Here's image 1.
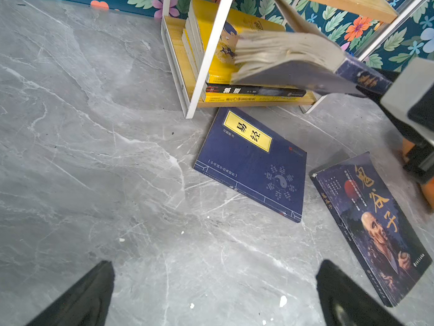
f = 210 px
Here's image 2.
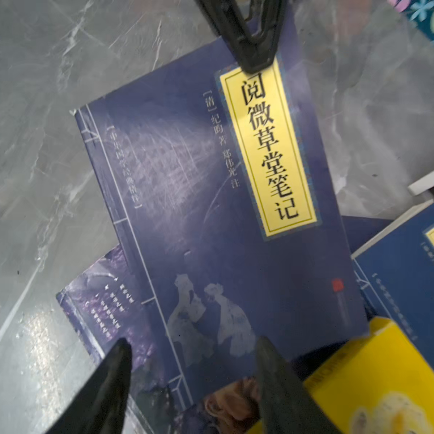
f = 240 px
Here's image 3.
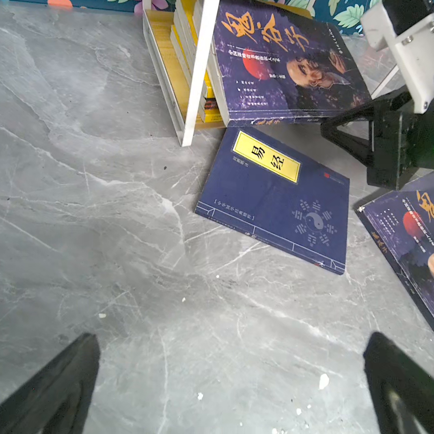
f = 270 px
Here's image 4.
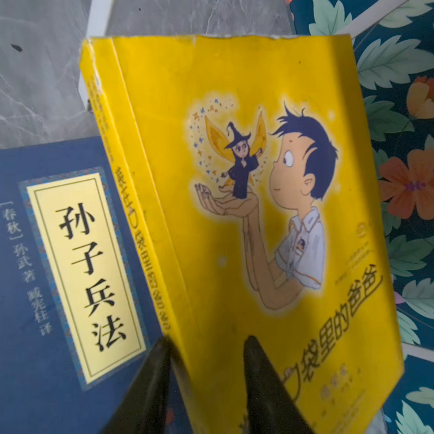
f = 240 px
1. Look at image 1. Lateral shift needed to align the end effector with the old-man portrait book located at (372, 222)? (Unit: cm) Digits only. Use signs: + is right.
+28.2
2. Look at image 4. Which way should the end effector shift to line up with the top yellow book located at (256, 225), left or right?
right
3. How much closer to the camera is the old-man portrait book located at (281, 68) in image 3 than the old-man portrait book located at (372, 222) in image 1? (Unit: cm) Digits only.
5.3
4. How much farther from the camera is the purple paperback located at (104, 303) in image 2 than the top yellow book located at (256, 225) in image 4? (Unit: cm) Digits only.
6.7
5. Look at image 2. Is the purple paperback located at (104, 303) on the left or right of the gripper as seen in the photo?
left
